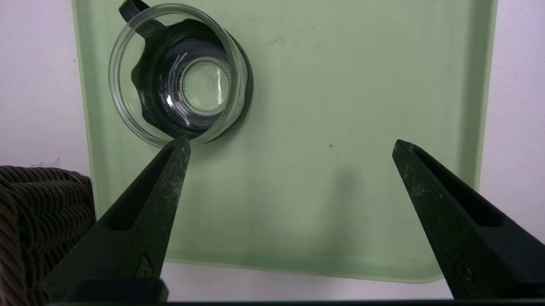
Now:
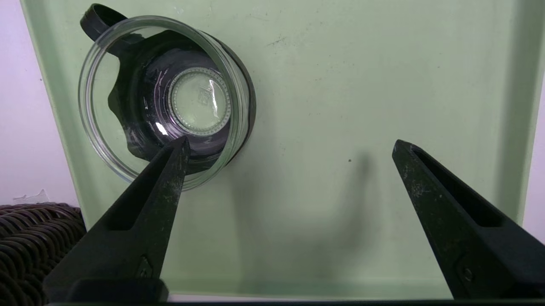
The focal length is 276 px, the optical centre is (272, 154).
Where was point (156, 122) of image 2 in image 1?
[168, 99]
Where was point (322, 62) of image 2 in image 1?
[312, 59]
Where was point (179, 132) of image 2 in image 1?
[186, 111]
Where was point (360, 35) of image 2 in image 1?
[344, 39]
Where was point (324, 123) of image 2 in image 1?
[311, 112]
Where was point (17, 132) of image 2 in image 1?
[45, 105]
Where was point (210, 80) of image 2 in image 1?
[218, 69]
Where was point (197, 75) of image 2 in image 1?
[208, 63]
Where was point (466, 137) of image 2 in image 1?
[431, 131]
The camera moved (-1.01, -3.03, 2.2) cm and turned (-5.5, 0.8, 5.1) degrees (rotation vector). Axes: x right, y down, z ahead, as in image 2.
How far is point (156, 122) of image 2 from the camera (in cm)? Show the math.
Match in image 1: (168, 99)
Lens distortion: small
Corrected for the turn = (168, 99) rotated by (5.5, -0.8, -5.1) degrees = (155, 81)
Disparity in y = 81 - 122 = -41 px
Pixels from centre = 81 - 154 = -73 px
Depth = (focal length × move down - pixels from centre × move ahead) / disparity = (276 × (-3.03) - (-73) × 2.2) / (-41) = (-836.28 - (-160.6)) / (-41) = -675.68 / (-41) = 16.5 cm
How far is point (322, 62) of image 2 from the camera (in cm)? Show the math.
Match in image 1: (312, 59)
Lens distortion: small
Corrected for the turn = (312, 59) rotated by (5.5, -0.8, -5.1) degrees = (299, 25)
Disparity in y = 25 - 62 = -37 px
Pixels from centre = 25 - 154 = -129 px
Depth = (focal length × move down - pixels from centre × move ahead) / disparity = (276 × (-3.03) - (-129) × 2.2) / (-37) = (-836.28 - (-283.8)) / (-37) = -552.48 / (-37) = 14.9 cm
